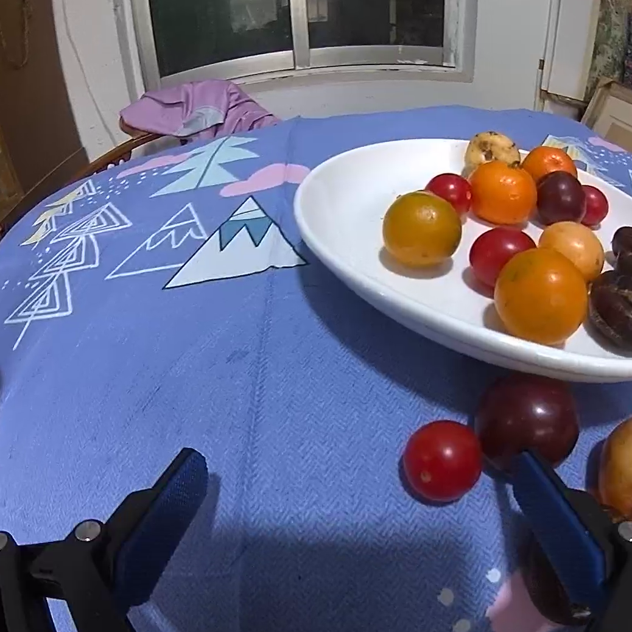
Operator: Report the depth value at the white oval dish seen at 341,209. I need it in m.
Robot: 0.211
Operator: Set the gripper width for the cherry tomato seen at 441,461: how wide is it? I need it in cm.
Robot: 2.7
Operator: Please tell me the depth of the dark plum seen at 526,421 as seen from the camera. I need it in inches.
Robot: 4.4
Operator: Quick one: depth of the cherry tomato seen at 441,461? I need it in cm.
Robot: 10.9
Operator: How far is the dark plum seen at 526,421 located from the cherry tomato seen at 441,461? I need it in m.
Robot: 0.031
